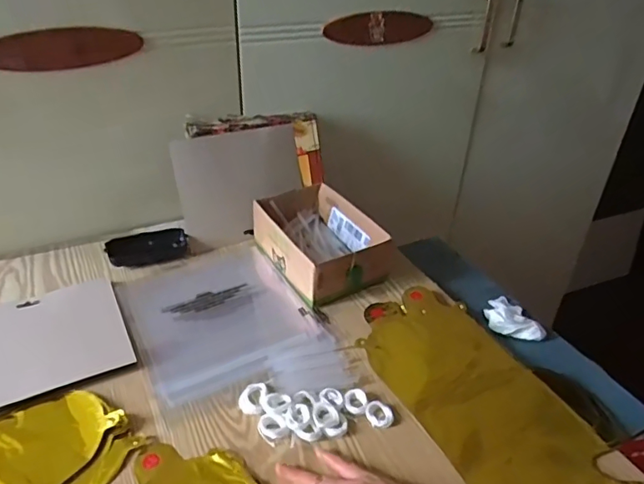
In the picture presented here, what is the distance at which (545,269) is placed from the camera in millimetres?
1388

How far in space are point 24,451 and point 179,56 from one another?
0.542m

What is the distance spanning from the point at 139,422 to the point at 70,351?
0.466 ft

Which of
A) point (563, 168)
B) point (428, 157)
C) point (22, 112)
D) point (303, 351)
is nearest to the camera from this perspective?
point (303, 351)

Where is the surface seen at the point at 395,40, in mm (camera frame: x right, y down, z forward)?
(129, -352, 903)

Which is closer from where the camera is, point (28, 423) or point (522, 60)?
point (28, 423)

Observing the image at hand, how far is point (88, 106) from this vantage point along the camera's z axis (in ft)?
2.374

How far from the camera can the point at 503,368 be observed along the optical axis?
60.0cm

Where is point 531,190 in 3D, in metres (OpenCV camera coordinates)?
(0.519, -0.127, 1.277)

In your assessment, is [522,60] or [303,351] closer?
[303,351]

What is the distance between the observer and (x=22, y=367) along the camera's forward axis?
57.4 cm

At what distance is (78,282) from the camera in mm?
710

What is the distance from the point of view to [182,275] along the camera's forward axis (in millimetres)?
733

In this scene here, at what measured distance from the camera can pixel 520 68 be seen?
3.670 ft

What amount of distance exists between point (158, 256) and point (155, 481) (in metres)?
0.361

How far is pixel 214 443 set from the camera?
508mm

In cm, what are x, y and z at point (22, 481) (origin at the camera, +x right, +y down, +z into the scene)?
(-26.7, 21.4, 46.0)

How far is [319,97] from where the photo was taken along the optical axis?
0.930m

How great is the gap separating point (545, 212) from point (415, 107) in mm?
524

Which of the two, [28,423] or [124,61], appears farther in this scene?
[124,61]

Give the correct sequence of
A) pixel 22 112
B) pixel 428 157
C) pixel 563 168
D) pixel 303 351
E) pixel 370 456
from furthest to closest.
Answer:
pixel 563 168, pixel 428 157, pixel 22 112, pixel 303 351, pixel 370 456

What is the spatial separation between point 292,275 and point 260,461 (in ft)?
0.868

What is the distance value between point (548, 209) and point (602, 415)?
80.5 cm
